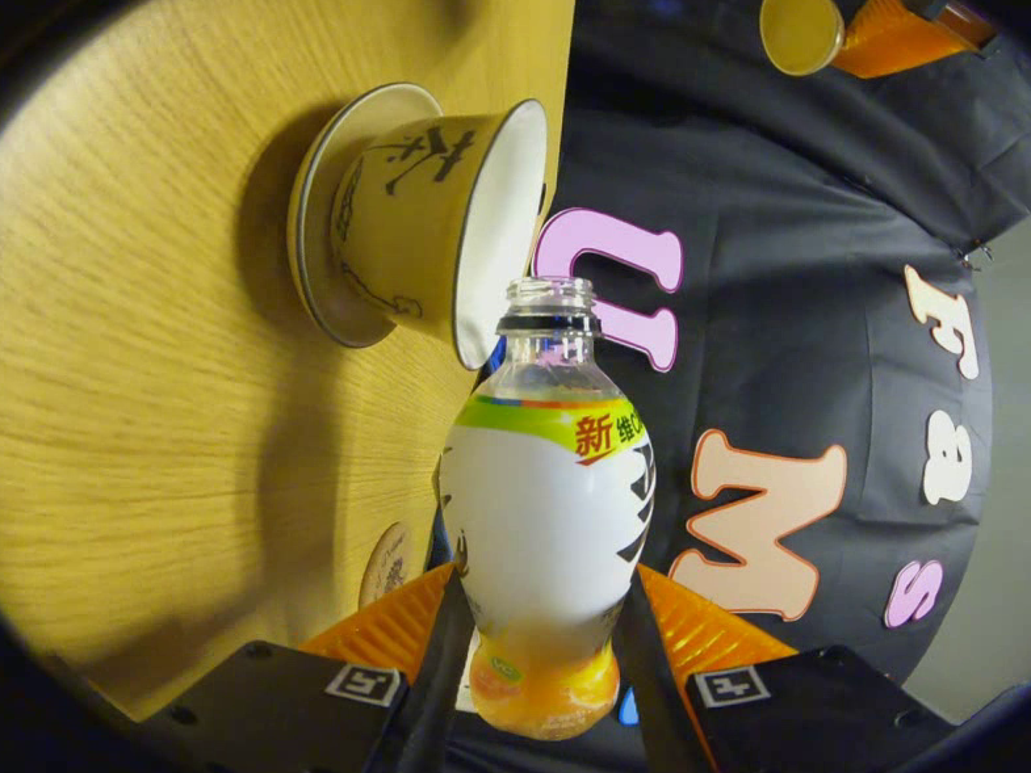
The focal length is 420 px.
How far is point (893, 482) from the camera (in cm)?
63.4
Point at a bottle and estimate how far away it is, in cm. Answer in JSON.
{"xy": [547, 462], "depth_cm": 9.3}
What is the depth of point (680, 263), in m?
0.680
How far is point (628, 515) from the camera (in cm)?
9.9
